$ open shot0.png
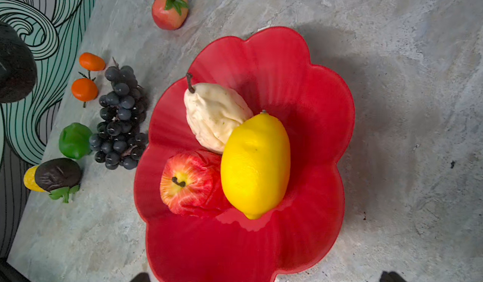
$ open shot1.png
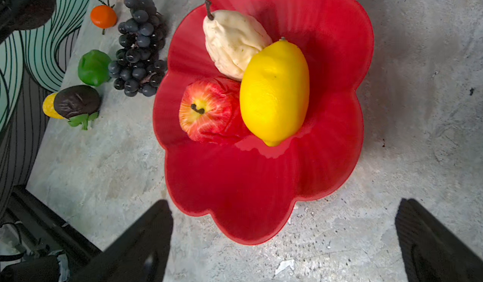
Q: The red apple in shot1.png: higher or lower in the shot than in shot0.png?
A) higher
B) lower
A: A
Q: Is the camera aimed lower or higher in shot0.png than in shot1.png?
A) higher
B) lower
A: A
